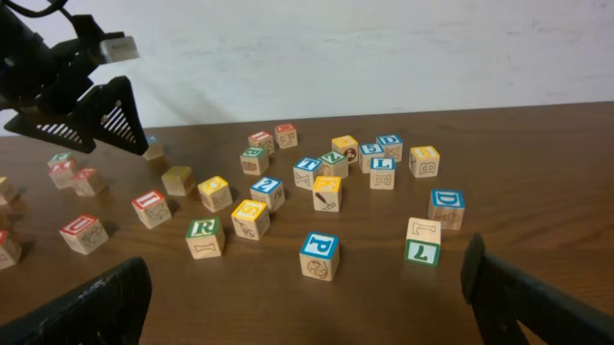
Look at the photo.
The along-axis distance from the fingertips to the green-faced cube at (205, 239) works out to 186mm.
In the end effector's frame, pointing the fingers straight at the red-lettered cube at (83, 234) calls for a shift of 243mm left and 133mm down.
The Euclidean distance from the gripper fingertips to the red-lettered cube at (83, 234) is 346mm.
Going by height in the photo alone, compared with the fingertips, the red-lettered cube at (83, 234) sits higher.
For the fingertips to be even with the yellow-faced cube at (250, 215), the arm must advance 210mm.
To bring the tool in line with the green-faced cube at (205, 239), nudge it left.
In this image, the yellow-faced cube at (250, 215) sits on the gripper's left.
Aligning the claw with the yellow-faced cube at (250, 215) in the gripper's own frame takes 58mm left and 109mm down.
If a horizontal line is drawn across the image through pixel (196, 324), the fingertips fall above it.
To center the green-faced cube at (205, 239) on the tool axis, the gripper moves 101mm left and 122mm down.
